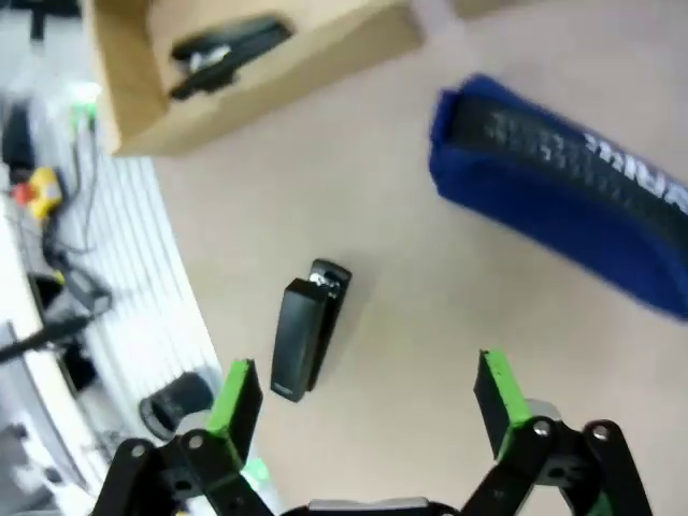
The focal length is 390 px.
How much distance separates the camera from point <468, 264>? 27.6cm.
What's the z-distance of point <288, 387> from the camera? 30.7cm.
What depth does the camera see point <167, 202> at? 35.8cm.
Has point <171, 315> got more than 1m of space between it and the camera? No.
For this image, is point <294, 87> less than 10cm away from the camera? No.
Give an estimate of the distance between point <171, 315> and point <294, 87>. 45.1cm.
